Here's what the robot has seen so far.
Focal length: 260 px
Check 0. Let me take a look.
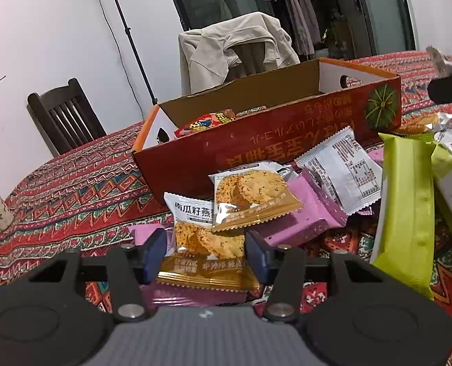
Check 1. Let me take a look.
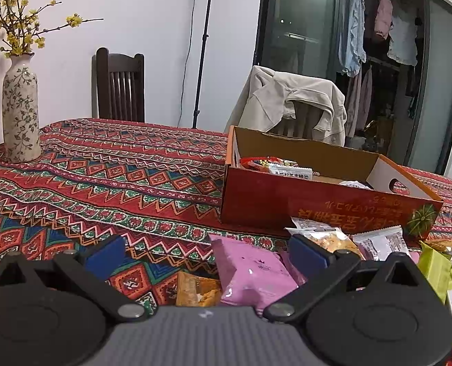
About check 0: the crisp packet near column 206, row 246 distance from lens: 15.5 centimetres
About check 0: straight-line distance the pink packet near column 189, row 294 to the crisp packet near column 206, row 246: 3.2 centimetres
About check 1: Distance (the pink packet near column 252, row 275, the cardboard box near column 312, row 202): 14.7 centimetres
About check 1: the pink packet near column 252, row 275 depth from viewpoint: 16.3 centimetres
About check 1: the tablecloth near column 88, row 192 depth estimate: 30.9 centimetres
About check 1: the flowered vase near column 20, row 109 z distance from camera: 31.3 centimetres
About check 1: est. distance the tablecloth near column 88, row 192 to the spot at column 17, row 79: 24.2 centimetres
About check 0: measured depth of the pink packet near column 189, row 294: 13.9 centimetres
